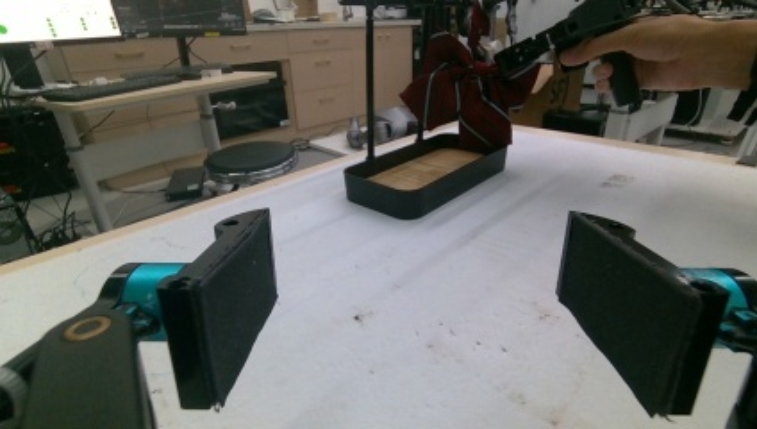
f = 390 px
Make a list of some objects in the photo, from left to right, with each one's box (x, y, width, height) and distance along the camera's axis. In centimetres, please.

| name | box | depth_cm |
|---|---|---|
| wooden desk | [0, 129, 757, 300] | 24.2 |
| wooden desk | [37, 72, 238, 160] | 153.7 |
| black keyboard | [43, 77, 139, 25] | 116.7 |
| wooden drawer cabinet | [54, 39, 125, 38] | 205.9 |
| wooden drawer cabinet | [77, 97, 121, 35] | 182.8 |
| black keyboard | [121, 63, 113, 17] | 164.2 |
| wooden drawer cabinet | [191, 32, 96, 32] | 249.5 |
| black round stool | [204, 141, 94, 48] | 127.0 |
| wooden drawer cabinet | [287, 29, 63, 23] | 277.4 |
| wooden drawer cabinet | [289, 50, 63, 41] | 282.1 |
| wooden drawer cabinet | [295, 84, 57, 45] | 291.9 |
| black rack stand | [341, 0, 166, 220] | 38.4 |

